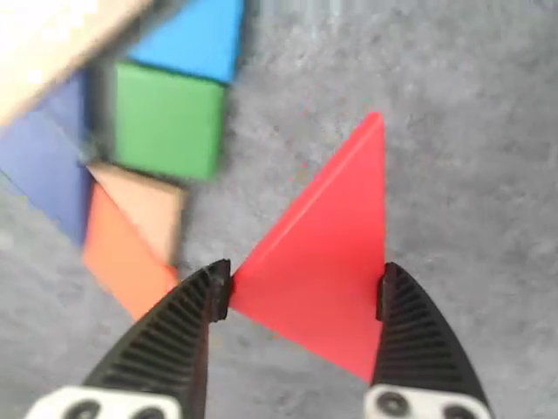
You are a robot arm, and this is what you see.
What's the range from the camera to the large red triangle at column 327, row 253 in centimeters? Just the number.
12.4

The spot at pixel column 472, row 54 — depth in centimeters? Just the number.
14.7

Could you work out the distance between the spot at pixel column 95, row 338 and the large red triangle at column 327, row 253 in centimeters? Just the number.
13.5

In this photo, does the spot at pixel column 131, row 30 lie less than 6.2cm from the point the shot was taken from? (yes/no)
no

